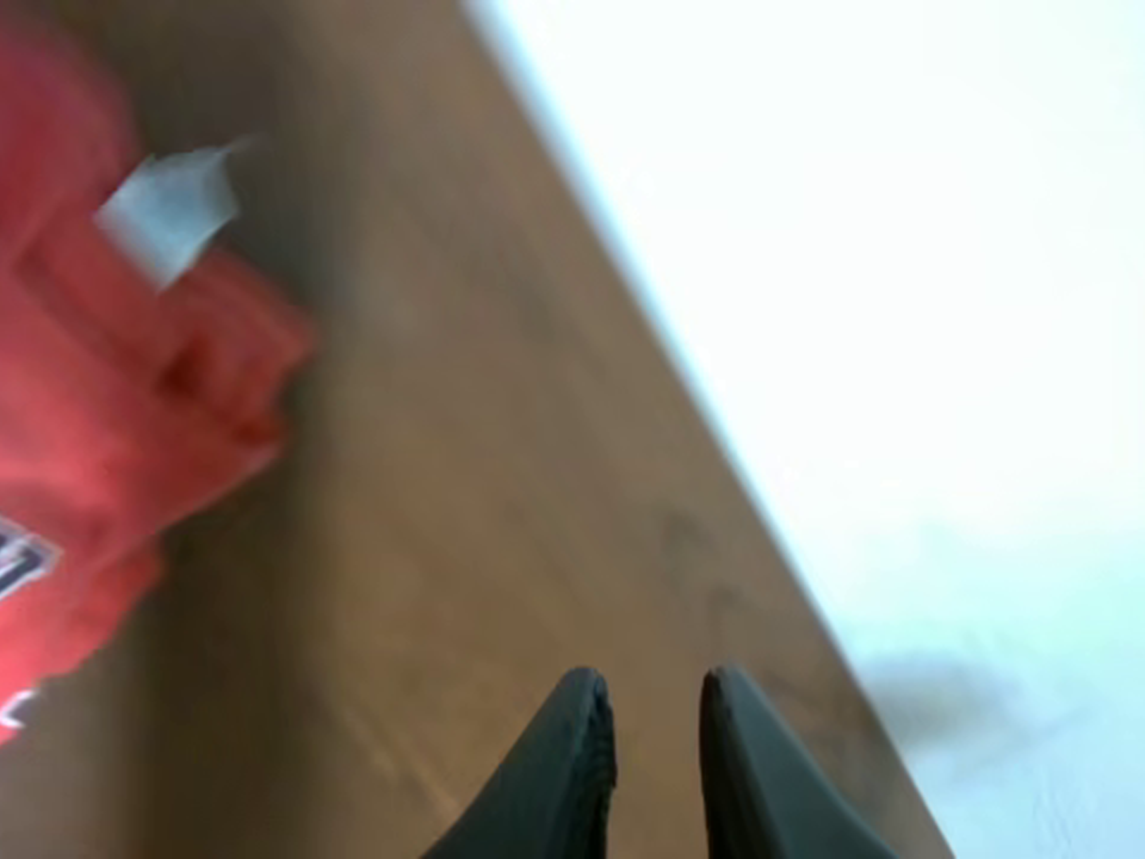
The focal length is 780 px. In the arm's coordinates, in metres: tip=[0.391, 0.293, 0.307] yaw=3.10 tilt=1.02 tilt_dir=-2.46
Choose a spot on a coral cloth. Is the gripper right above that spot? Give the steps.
Coral cloth: at (87, 382)
Where the gripper would land: (64, 600)
Gap right in the picture ≈ -0.005 m (measured parallel to the ground, though from here the point appears right of the landing spot)
Gap up in the picture ≈ 0.069 m
Picture right, in the arm's axes = (cos(yaw), sin(yaw)) = (cos(3.10), sin(3.10)) = (-0.999, 0.042)
Picture up, in the arm's axes = (-sin(yaw), cos(yaw)) = (-0.042, -0.999)
Move = gap right × picture right + gap up × picture up = -0.005 × (-0.999, 0.042) + 0.069 × (-0.042, -0.999) = (0.002, -0.069) m
Target = tip + move = (0.391, 0.293) + (0.002, -0.069) = (0.393, 0.224) m
Distance to move = √(0.002² + (-0.069)²) = 0.069 m
Lined up (within 0.02 m)? 0.069 ≥ 0.02, so no
